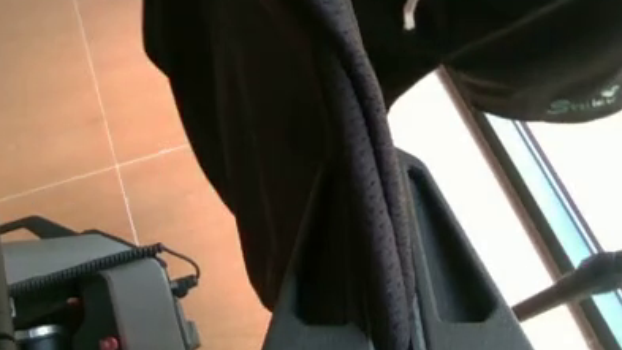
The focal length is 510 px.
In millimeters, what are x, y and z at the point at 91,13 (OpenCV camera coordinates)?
(-646, -474, 1528)

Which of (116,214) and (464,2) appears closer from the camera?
(464,2)

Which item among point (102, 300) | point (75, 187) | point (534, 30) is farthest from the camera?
point (75, 187)

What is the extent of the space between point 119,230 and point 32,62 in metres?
0.58

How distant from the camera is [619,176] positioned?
1214 mm

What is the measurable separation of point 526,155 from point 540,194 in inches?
4.27

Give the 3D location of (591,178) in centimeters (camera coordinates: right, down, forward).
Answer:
(72.5, 0.9, 127.9)

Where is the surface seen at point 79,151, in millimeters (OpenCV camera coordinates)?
(-595, -60, 1334)

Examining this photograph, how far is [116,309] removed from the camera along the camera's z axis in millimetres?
925

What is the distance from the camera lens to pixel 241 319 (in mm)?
1168

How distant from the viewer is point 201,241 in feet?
4.08

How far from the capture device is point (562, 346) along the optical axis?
44.27 inches

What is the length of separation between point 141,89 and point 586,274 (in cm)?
125.7

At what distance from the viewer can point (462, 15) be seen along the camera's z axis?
0.53 m

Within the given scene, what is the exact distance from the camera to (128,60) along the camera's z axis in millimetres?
1464

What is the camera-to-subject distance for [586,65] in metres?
0.52

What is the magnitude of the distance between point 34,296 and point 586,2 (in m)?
0.98

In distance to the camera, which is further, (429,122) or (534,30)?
(429,122)

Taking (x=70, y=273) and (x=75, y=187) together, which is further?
(x=75, y=187)

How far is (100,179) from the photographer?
130.1cm

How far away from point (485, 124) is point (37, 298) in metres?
1.11

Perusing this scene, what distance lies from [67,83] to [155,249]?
716 mm

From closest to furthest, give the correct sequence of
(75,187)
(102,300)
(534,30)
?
(534,30), (102,300), (75,187)
